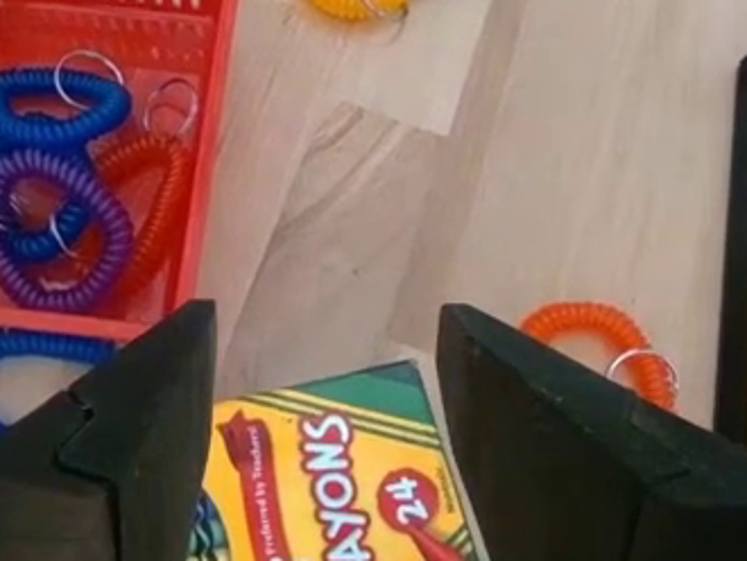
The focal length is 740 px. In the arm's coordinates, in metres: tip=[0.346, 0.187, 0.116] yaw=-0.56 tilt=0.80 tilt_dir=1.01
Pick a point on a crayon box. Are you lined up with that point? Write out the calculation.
Crayon box: pixel (333, 494)
Spot straight below the gripper: (307, 427)
Offset right in the image ≈ 0.007 m
Offset up in the image ≈ -0.017 m
Image right, in the arm's axes = (cos(yaw), sin(yaw)) = (cos(-0.56), sin(-0.56)) = (0.847, -0.531)
Image up, in the arm's axes = (-sin(yaw), cos(yaw)) = (0.531, 0.847)
Move = offset right × image right + offset up × image up = 0.007 × (0.847, -0.531) + (-0.017) × (0.531, 0.847) = (-0.003, -0.018) m
Target = tip + move = (0.346, 0.187) + (-0.003, -0.018) = (0.343, 0.169) m
Distance to move = √((-0.003)² + (-0.018)²) = 0.018 m
Lined up (within 0.02 m)? 0.018 < 0.02, so yes
